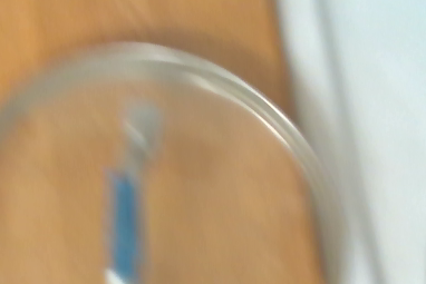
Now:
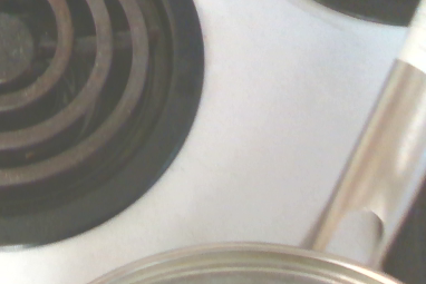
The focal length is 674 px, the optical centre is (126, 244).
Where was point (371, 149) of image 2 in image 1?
out of view
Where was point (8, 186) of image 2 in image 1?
out of view
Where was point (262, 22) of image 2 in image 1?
out of view
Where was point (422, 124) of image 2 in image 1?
out of view
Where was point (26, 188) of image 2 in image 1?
out of view
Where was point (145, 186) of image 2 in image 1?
out of view
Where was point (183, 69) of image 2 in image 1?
out of view
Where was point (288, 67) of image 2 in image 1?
out of view
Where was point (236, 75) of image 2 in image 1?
out of view
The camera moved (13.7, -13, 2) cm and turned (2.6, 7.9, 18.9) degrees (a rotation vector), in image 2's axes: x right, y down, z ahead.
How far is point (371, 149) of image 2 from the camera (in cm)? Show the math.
Same point in image 1: out of view, so can't triangulate
Depth: about 21.6 cm
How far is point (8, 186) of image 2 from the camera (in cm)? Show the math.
Same point in image 1: out of view, so can't triangulate
Depth: about 28.8 cm
